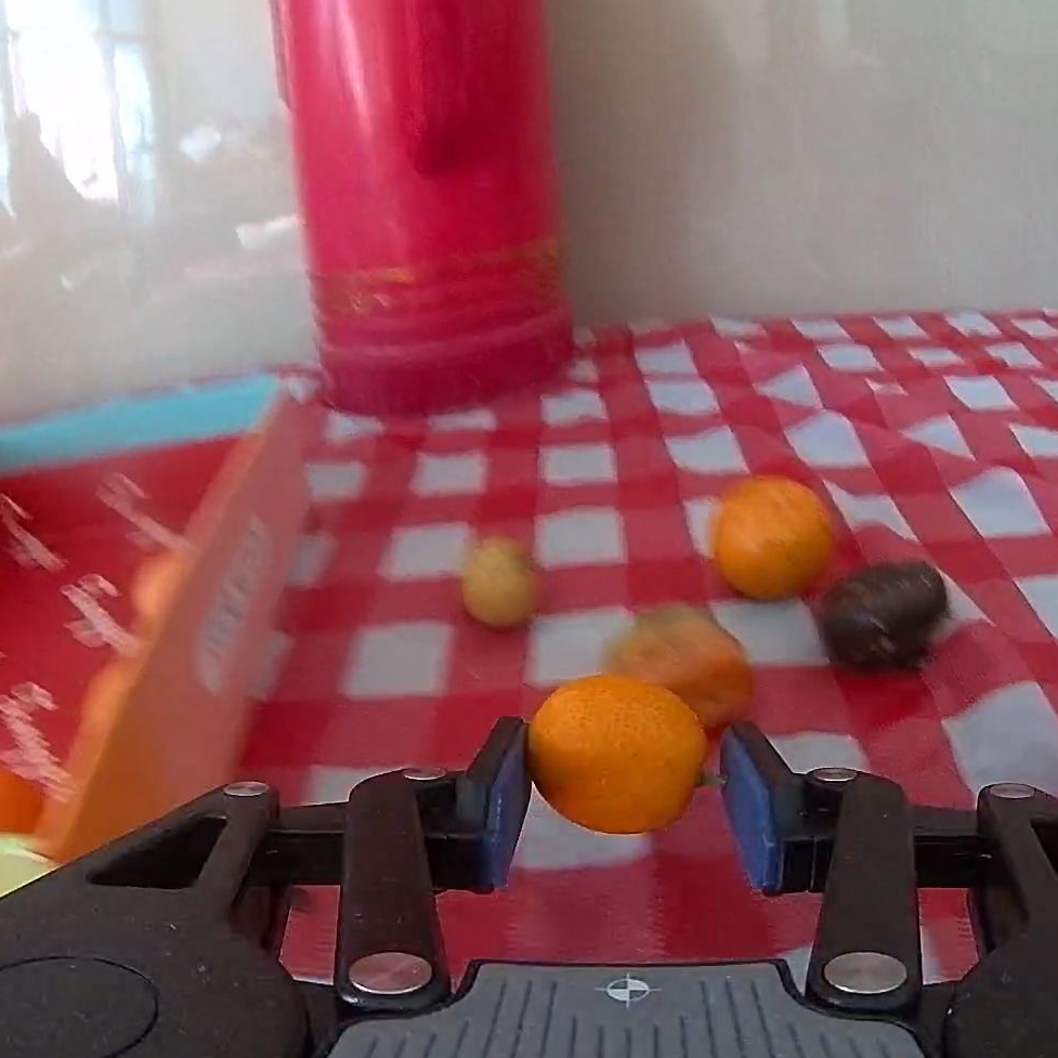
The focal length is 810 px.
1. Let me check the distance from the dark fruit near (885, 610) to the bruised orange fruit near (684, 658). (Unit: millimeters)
58mm
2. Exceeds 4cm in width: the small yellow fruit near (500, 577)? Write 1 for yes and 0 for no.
0
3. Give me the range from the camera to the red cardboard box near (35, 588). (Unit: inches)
10.6in
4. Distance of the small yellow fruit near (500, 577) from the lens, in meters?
0.237m
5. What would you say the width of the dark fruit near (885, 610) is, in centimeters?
3.7cm
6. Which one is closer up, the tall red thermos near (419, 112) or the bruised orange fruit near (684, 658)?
the bruised orange fruit
